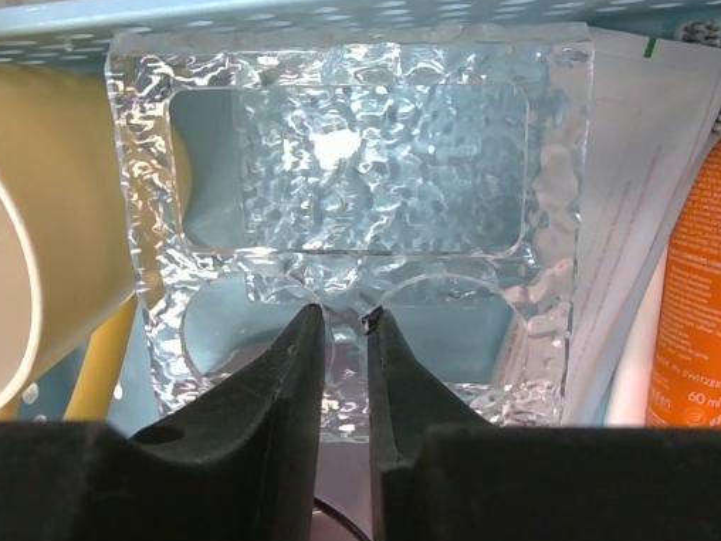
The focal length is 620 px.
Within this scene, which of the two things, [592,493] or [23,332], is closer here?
[592,493]

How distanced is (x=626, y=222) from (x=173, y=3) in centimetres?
13.7

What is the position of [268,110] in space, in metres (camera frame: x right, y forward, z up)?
(-0.019, 0.126, 0.033)

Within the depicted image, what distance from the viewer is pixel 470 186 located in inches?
5.04

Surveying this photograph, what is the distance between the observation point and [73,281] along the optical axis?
0.14 metres

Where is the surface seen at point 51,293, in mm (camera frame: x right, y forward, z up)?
(-64, 128, -5)

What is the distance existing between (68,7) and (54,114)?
0.03 meters

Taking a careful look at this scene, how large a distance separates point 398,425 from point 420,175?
0.07 meters

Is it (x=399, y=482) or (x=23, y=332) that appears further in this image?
(x=23, y=332)

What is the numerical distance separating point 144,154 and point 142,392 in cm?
14.9

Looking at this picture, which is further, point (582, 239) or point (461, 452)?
point (582, 239)

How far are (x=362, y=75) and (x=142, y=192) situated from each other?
0.05 metres

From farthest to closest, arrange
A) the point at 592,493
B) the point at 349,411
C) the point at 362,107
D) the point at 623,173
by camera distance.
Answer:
1. the point at 623,173
2. the point at 349,411
3. the point at 362,107
4. the point at 592,493

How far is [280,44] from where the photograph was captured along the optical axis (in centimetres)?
12.1

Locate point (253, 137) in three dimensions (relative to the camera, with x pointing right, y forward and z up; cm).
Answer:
(-2.3, 12.9, 2.8)

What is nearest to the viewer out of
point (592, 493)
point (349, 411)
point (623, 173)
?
point (592, 493)

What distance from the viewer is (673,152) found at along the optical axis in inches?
6.91

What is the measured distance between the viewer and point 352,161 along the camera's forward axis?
5.07 inches

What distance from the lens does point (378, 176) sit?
12.9 centimetres

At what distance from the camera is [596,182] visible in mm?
184

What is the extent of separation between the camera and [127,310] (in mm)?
200

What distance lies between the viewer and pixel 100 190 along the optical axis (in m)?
0.14

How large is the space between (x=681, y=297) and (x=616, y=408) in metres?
0.05
